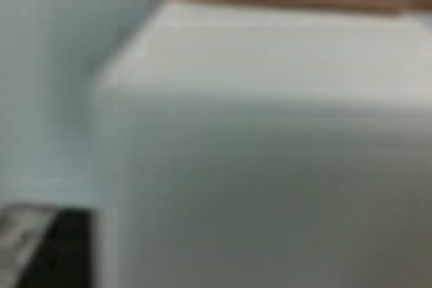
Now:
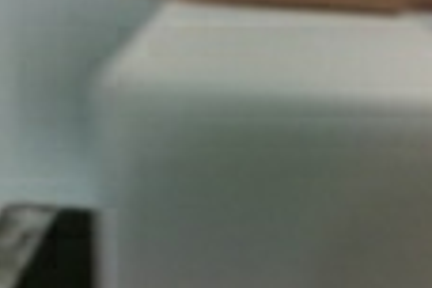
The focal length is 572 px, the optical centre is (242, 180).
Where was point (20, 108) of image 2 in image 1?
out of view
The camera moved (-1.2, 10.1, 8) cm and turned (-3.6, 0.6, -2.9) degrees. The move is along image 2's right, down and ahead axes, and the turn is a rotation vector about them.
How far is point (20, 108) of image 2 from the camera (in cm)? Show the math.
Match in image 1: out of view, so can't triangulate
Estimated depth: about 16.8 cm
